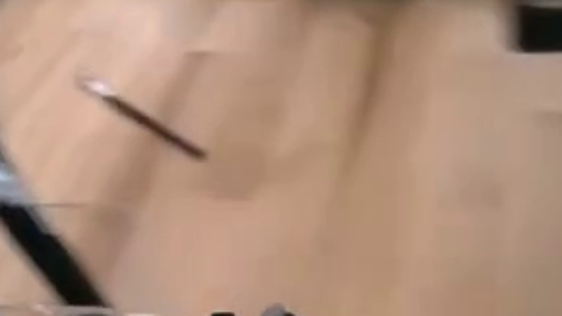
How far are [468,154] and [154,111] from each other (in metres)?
0.21

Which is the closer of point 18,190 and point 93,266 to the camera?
point 18,190

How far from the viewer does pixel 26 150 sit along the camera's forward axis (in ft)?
1.42

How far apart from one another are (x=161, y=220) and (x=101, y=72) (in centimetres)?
17.8

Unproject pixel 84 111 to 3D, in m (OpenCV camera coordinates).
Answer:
(-0.147, -0.035, 0.460)

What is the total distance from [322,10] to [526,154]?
21.5 cm

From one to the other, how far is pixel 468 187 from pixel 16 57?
1.245 ft

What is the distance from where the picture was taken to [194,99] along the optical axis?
0.46 m

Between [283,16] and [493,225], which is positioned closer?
[493,225]

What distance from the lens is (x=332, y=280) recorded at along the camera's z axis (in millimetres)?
330

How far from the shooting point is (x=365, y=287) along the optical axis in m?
0.33

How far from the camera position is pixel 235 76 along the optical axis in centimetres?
47.5

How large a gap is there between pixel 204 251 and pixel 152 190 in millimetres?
64

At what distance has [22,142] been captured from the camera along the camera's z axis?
438 mm

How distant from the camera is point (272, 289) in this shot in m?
0.33

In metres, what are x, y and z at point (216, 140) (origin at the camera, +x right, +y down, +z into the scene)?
(-0.044, -0.011, 0.422)

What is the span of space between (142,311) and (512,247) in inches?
7.73

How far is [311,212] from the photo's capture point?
14.45 inches

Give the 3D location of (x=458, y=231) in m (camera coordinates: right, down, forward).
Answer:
(0.094, 0.041, 0.350)

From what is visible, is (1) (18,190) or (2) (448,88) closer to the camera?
(1) (18,190)

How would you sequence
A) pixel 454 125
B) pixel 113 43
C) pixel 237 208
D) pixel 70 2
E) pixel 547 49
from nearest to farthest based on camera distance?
pixel 547 49 < pixel 237 208 < pixel 454 125 < pixel 113 43 < pixel 70 2

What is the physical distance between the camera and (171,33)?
0.53 metres

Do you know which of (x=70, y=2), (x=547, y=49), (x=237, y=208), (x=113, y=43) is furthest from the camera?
(x=70, y=2)
